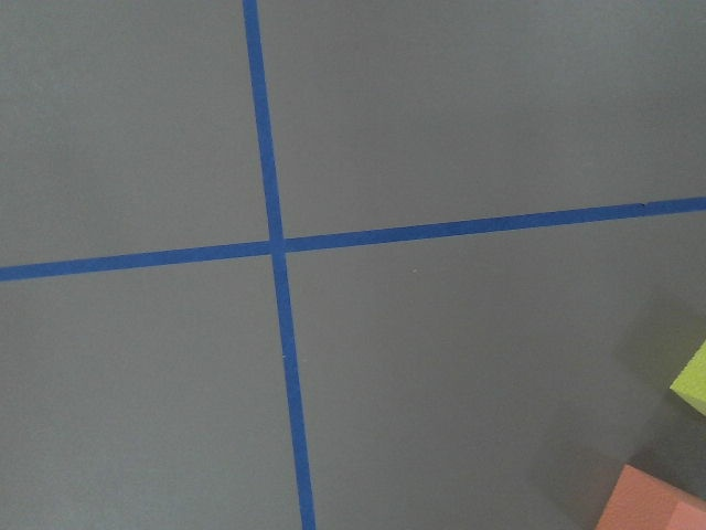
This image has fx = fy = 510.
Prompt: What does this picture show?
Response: A grey surface marked with two crossing blue lines, with parts of a yellow-green block and an orange-red block at the lower right edge.

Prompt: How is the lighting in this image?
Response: The lighting is rather dim but even enough to see clearly, with soft shadows at the lower right.

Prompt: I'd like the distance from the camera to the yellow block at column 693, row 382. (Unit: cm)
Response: around 36.4 cm

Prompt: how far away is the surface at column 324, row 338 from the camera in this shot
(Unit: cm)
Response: around 36.4 cm

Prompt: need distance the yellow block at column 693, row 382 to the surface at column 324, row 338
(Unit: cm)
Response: around 26.5 cm

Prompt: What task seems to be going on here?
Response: Possibly sorting or placing blocks

